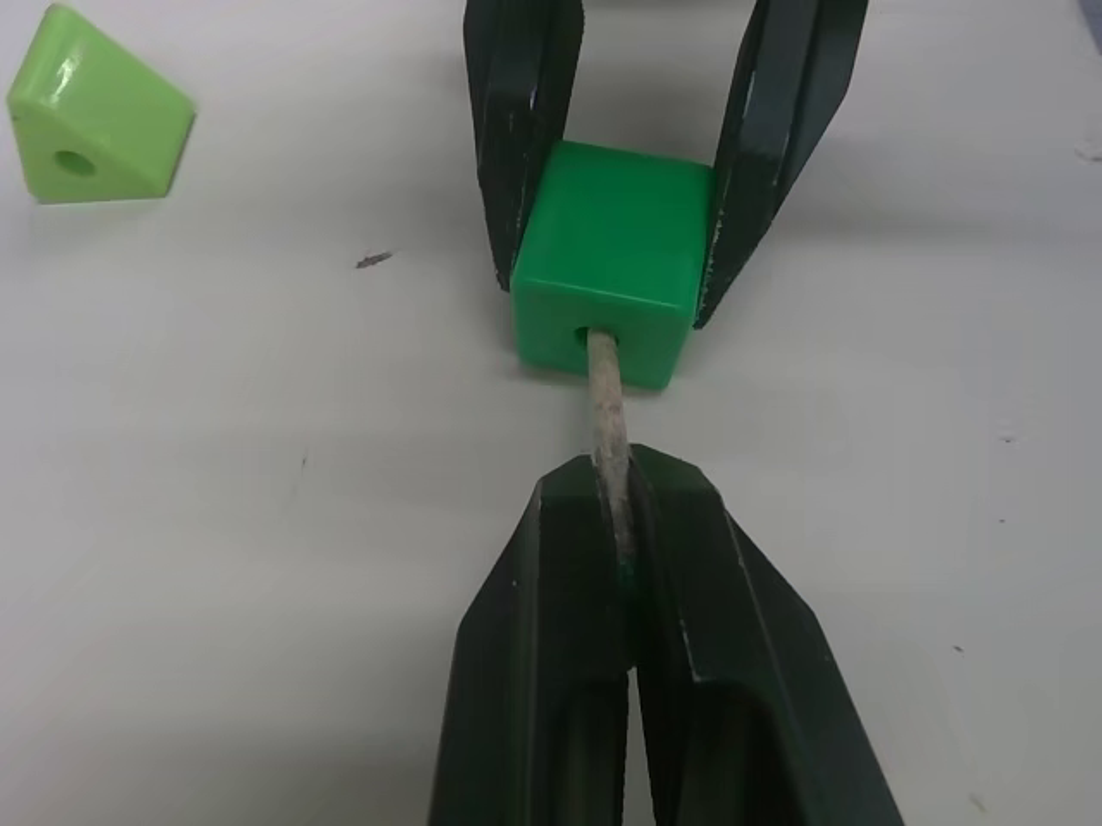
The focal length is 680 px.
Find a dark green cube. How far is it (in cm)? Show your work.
Pixel: (615, 255)
Edges: (520, 251), (699, 280)
Span in pixels = sqrt((699 - 520)^2 + (280 - 251)^2) = 181 px
Actual span ≈ 2.9 cm
Distance = focal length * actual span / span in pixels = 680 * 2.9 / 181 = 10.9 cm
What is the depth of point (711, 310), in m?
0.11
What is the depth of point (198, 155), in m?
0.17
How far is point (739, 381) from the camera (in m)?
0.13
